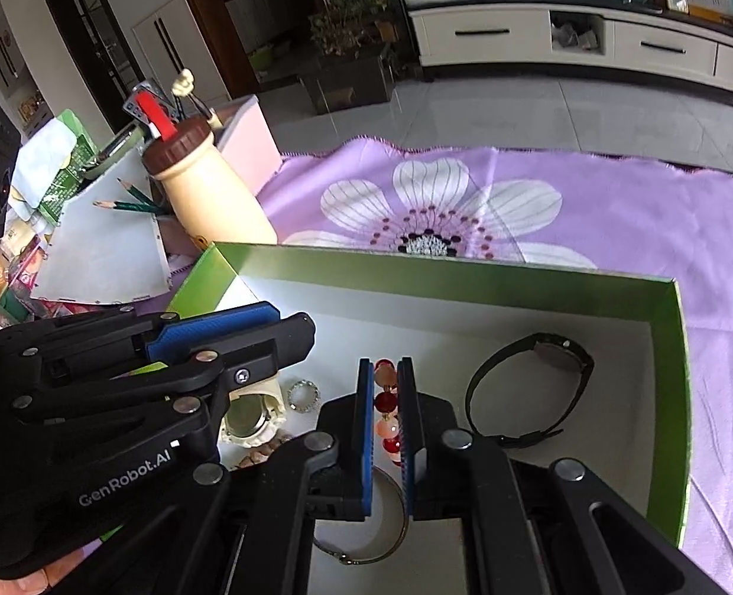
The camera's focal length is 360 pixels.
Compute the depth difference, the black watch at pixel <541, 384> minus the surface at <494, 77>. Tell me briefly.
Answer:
Looks like -1202 millimetres.
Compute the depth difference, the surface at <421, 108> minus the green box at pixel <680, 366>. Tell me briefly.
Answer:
Looks like 1259 millimetres.
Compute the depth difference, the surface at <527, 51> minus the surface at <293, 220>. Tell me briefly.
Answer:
Looks like 840 millimetres.
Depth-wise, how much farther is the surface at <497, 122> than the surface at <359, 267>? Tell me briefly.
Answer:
Something like 966 millimetres.
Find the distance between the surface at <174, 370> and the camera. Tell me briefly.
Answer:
Depth: 92 millimetres.
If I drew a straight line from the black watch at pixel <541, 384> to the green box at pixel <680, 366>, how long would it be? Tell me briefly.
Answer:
My estimate is 88 millimetres.
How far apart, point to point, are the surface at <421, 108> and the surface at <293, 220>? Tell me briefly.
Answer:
1277 millimetres or so.
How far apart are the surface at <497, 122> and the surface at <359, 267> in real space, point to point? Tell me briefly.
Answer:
approx 1246 millimetres
